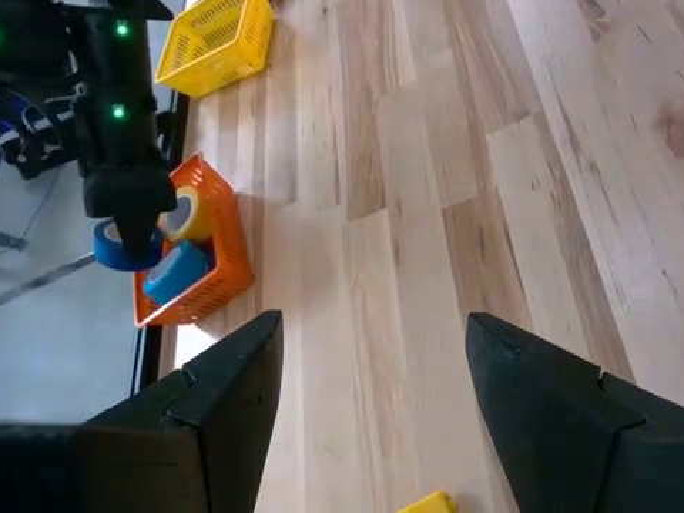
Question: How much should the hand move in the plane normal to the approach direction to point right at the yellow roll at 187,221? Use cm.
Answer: 15.9 to the left, then 6.1 down

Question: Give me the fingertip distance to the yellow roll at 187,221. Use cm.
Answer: 37.3

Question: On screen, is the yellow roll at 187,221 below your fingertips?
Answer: no

